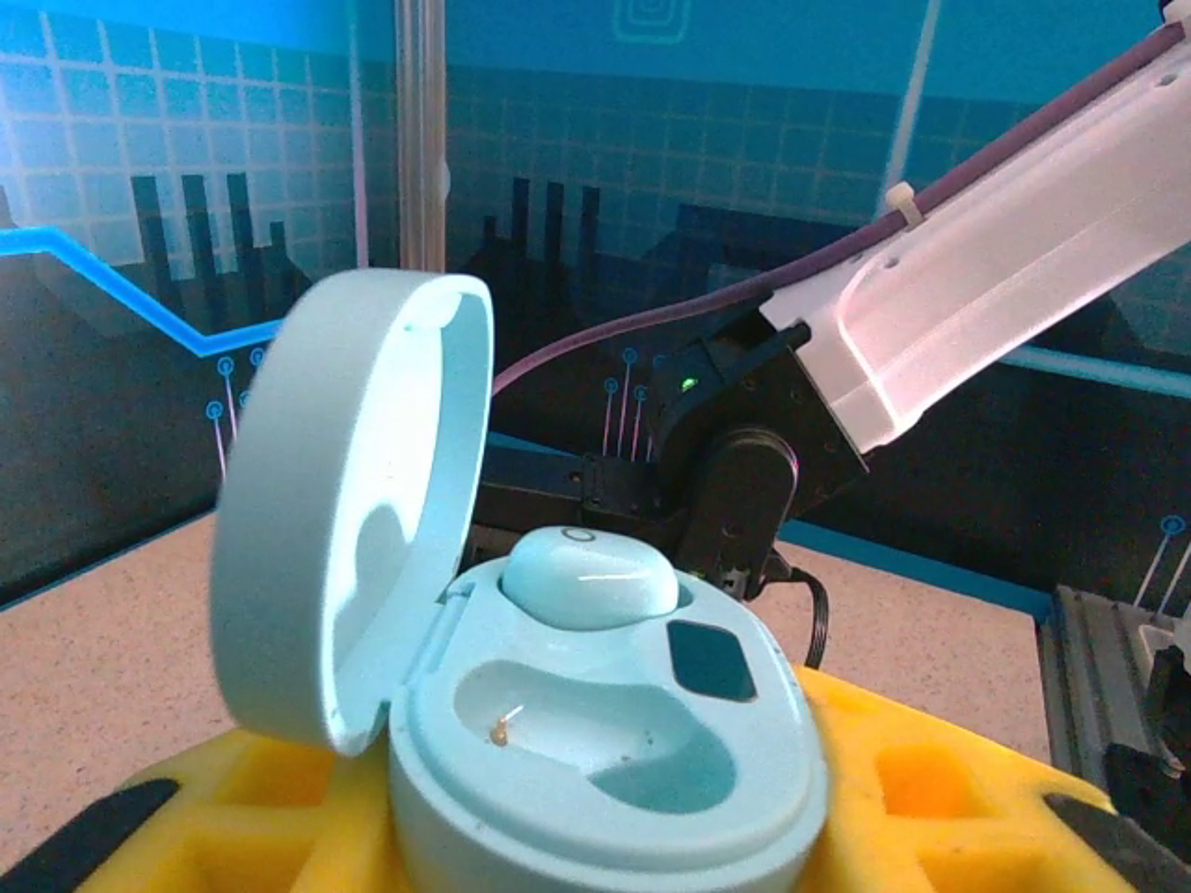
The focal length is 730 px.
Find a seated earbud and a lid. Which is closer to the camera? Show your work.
Seated earbud: at (577, 577), depth ≈ 8.7 cm
Lid: at (304, 572), depth ≈ 5.6 cm
Depths: 5.6 < 8.7
Closer: lid
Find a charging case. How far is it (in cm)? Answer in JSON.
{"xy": [618, 752], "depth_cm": 6.9}
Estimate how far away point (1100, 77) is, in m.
0.24
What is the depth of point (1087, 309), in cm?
59.0
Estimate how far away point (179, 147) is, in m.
0.59
